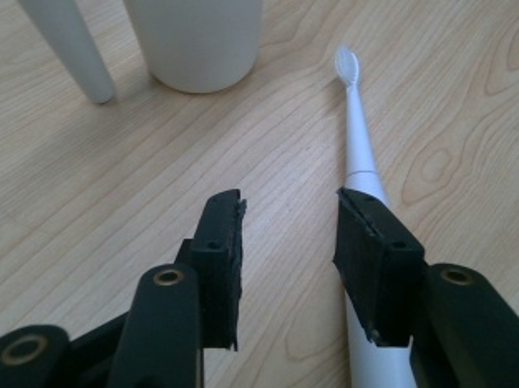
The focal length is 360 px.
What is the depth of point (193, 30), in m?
0.17
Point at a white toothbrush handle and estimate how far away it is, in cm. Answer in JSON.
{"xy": [55, 15], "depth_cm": 15.1}
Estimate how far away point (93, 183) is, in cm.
19.1
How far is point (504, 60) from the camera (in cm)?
23.3
